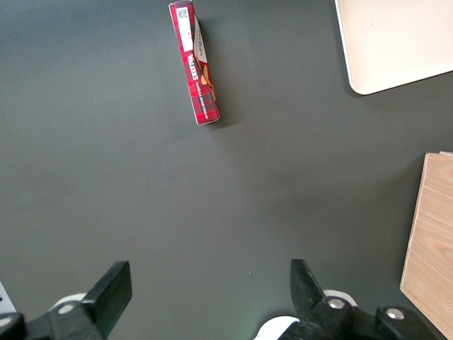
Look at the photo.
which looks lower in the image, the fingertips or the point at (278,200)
the fingertips
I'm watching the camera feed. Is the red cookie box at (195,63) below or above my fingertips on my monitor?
above
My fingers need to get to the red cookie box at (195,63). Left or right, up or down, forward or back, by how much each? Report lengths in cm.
left 4.7, up 19.4, forward 37.2
